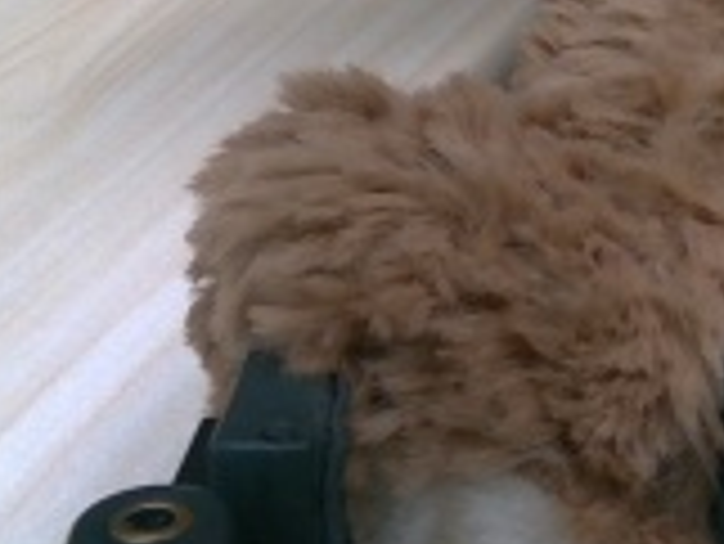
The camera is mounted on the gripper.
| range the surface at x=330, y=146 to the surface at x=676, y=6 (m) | 0.04 |
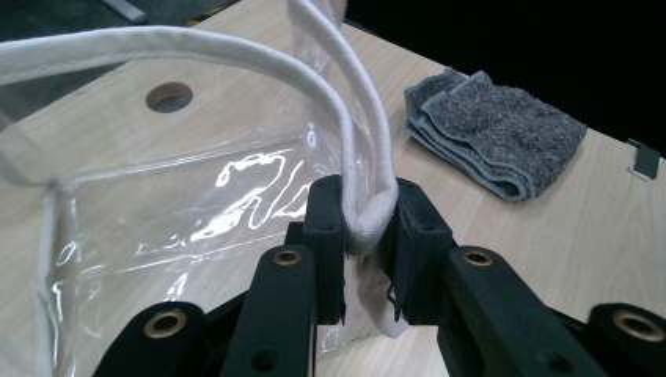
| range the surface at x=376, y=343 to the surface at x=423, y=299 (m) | 0.18 |
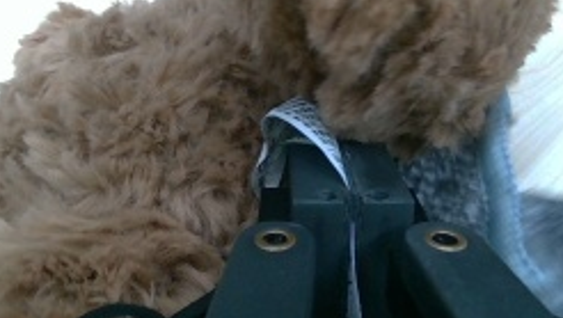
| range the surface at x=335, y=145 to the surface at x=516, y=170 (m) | 0.19 |
